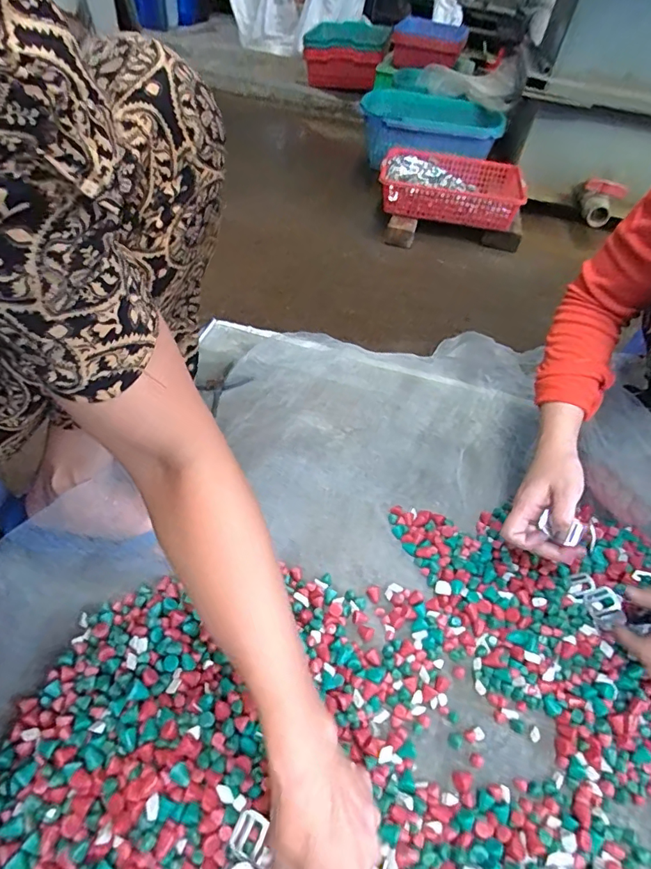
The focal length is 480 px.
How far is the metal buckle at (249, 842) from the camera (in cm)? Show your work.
Edges: (249, 809), (249, 868)
True size ≈ 4.4 cm
Size in the image = 868 - 809 = 59 px
Depth = focal length · true size / size in the image = 480 · 4.4 / 59 = 35.8 cm
